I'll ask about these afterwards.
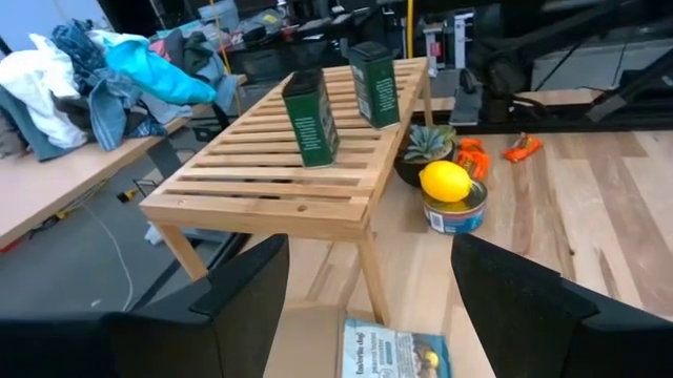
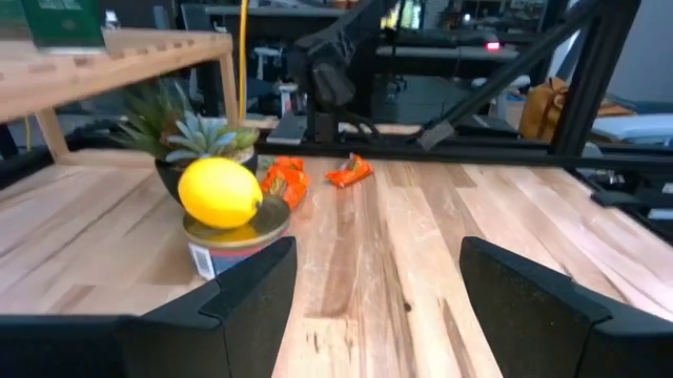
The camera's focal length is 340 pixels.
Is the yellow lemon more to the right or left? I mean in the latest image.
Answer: left
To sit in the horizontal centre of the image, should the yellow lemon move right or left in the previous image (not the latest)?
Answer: left
